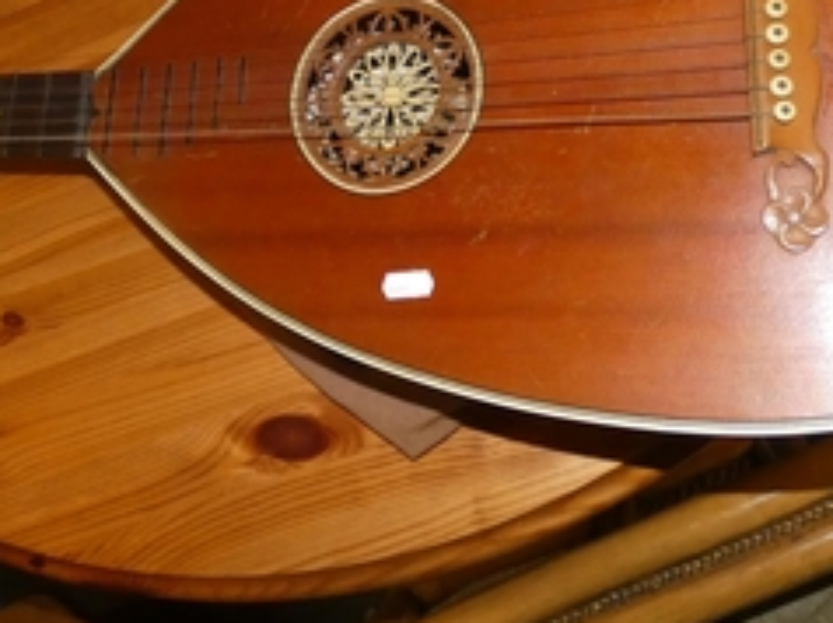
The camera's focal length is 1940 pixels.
The distance from the camera to the round soundhole is 1152 millimetres.
The z-distance from the camera to the lute guitar is 1110 millimetres.
The real-world width of the round soundhole is close to 109 millimetres.
